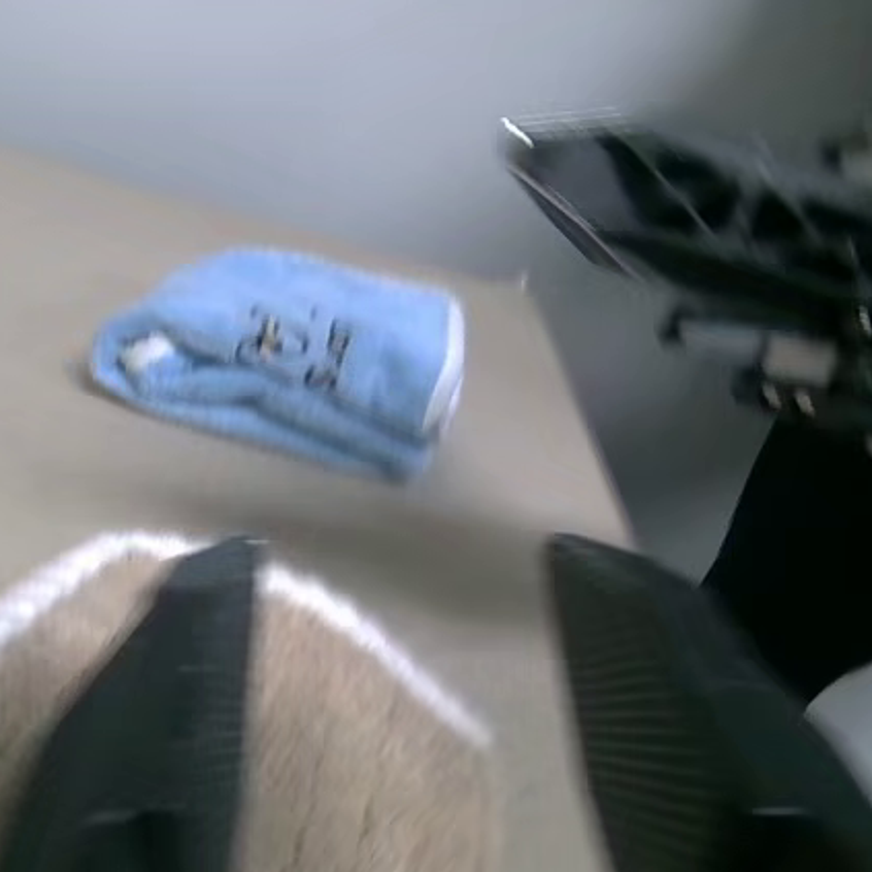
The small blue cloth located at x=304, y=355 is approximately 14.3 cm in width.
